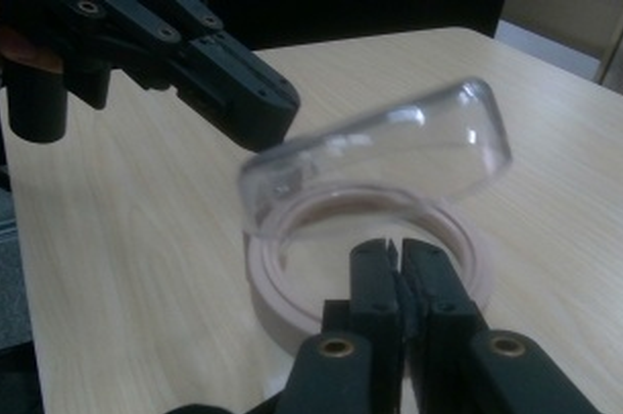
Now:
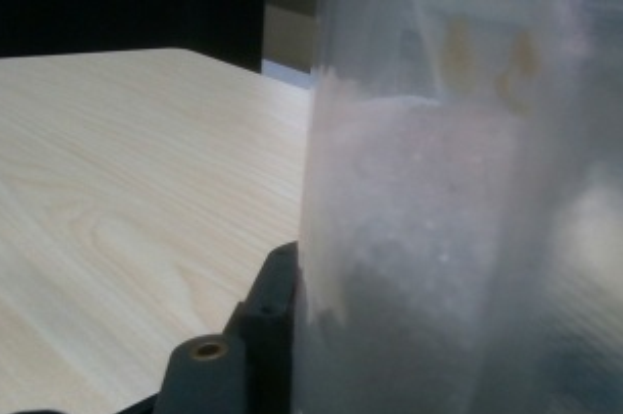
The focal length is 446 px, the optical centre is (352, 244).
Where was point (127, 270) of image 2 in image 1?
[515, 291]
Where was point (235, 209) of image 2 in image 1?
[585, 235]
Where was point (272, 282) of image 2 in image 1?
on the gripper
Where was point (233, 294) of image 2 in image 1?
[618, 336]
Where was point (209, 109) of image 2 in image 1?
[517, 107]
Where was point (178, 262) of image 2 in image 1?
[555, 290]
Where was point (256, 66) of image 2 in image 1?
[494, 28]
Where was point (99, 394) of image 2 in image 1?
out of view
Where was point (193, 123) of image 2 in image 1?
[508, 125]
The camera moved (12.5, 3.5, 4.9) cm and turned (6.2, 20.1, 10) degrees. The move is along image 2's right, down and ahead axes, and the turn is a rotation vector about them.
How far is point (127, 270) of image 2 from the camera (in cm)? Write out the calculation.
Match in image 1: (515, 291)
Lens distortion: small
With the camera's turn undone = (515, 291) rotated by (-6.2, -20.1, -10) degrees = (363, 322)
Parallax in x = 363 - 127 = 236 px
Pixels from centre = 363 - 352 = 11 px
Depth = (focal length * move right - pixels from centre * move ahead) / parallax = (446 * 12.5 - 11 * 4.9) / 236 = (5575 - 53.9) / 236 = 5521.1 / 236 = 23.4 cm
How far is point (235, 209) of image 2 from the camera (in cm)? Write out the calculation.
Match in image 1: (585, 235)
Lens distortion: small
With the camera's turn undone = (585, 235) rotated by (-6.2, -20.1, -10) degrees = (411, 259)
Parallax in x = 411 - 235 = 176 px
Pixels from centre = 411 - 352 = 59 px
Depth = (focal length * move right - pixels from centre * move ahead) / parallax = (446 * 12.5 - 59 * 4.9) / 176 = (5575 - 289.1) / 176 = 5285.9 / 176 = 30.0 cm
